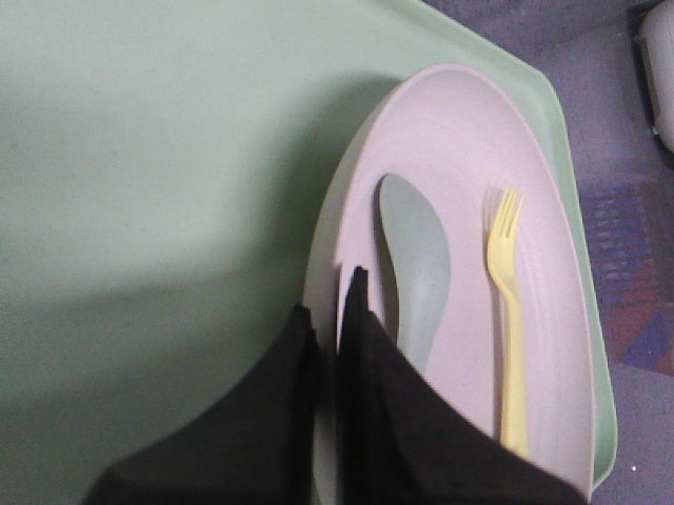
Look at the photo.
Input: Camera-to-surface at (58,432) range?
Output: Maybe 12 centimeters.
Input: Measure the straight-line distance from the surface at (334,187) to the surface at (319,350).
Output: Roughly 6 centimeters.
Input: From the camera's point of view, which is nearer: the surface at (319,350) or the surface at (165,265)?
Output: Should be the surface at (319,350).
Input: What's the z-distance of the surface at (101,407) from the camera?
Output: 13 centimeters from the camera.
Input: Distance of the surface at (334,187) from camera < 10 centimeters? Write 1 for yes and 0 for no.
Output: 0
